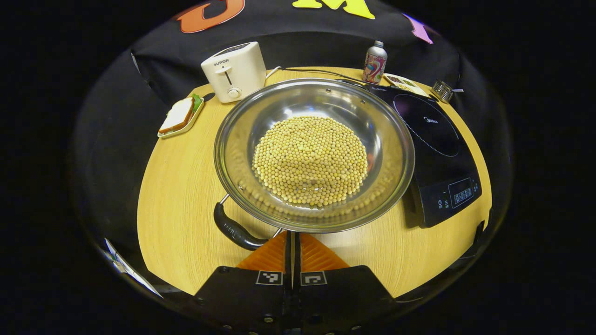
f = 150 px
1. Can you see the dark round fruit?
No
